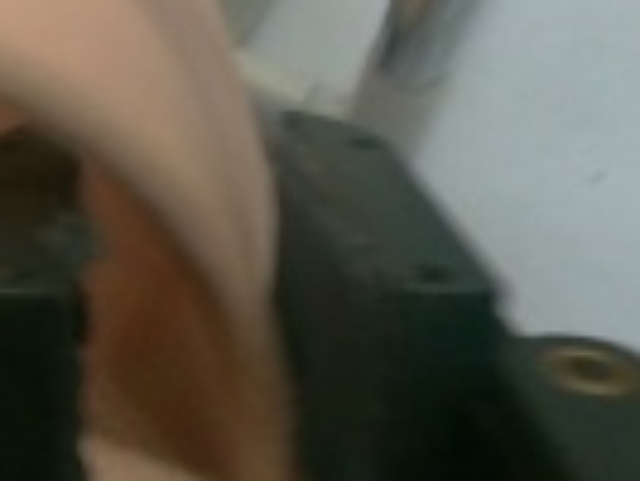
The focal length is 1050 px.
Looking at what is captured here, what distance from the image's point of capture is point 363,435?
0.254 ft

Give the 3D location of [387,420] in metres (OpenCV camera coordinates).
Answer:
(0.004, 0.012, 0.075)

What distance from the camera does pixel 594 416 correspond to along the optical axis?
70mm

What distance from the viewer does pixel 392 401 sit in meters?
0.075

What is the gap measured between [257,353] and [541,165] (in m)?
0.090

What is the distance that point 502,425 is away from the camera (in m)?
0.072

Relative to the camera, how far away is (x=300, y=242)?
0.292 ft

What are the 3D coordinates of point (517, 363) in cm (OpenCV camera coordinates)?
(1.2, 0.8, 7.5)

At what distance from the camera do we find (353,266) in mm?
80

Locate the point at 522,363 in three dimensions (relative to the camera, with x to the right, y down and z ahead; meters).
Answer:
(0.013, 0.008, 0.075)

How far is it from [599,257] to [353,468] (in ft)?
0.313

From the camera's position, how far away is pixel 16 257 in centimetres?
7.8

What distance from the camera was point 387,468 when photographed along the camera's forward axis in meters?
0.076

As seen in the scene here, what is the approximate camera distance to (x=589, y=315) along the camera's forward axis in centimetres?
16.1

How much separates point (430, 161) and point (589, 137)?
0.025 metres
